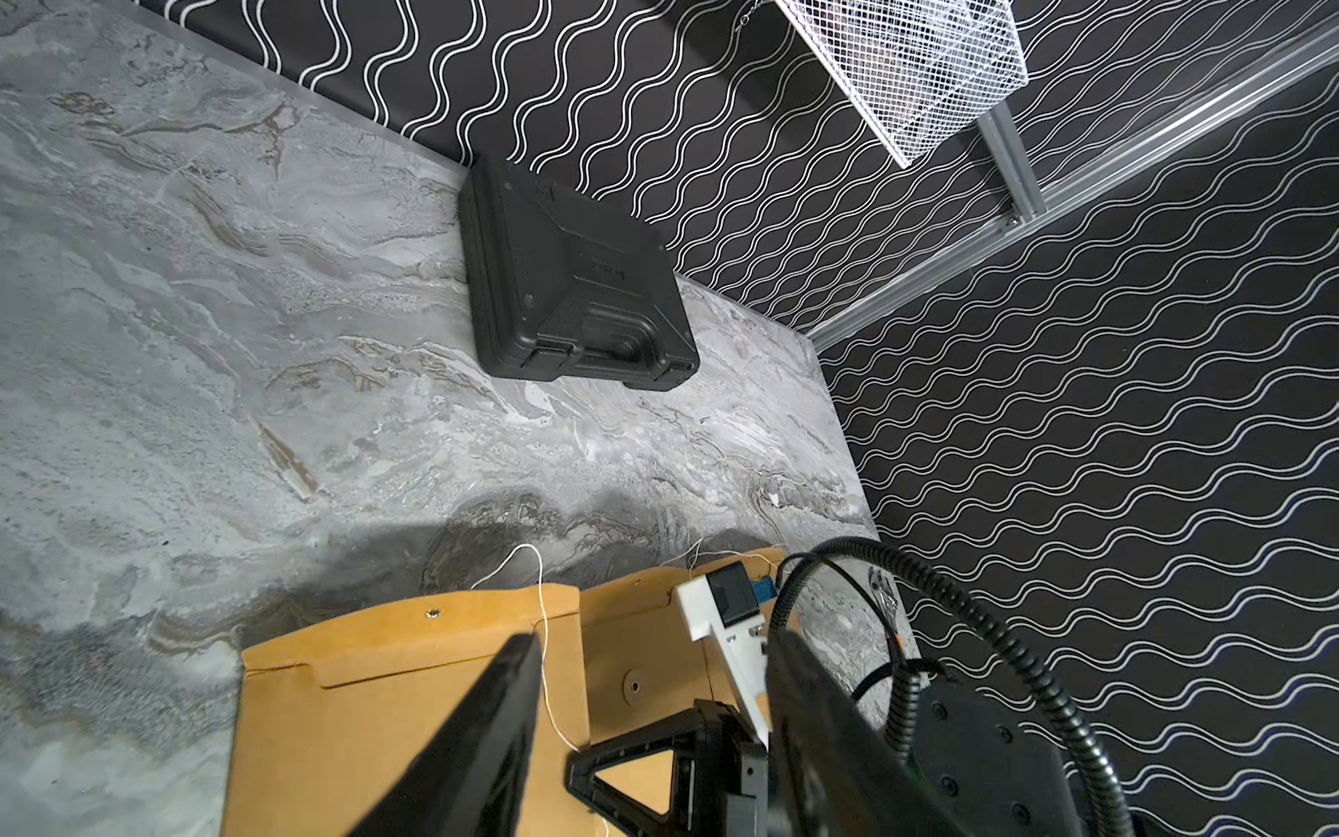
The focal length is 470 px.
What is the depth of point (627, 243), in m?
0.501
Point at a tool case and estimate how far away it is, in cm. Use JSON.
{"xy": [574, 289], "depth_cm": 41.7}
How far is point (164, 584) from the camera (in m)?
0.227
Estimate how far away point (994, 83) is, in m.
0.387
